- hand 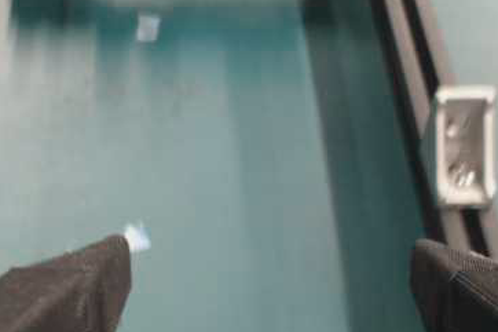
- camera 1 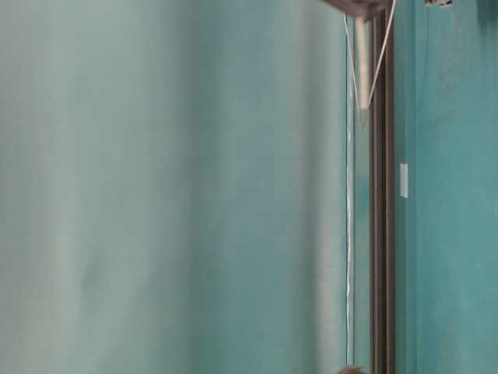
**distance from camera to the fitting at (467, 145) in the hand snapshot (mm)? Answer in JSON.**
{"estimate_mm": 295}

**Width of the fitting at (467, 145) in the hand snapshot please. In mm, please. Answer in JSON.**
{"estimate_mm": 23}

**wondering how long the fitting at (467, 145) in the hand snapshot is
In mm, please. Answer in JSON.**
{"estimate_mm": 39}

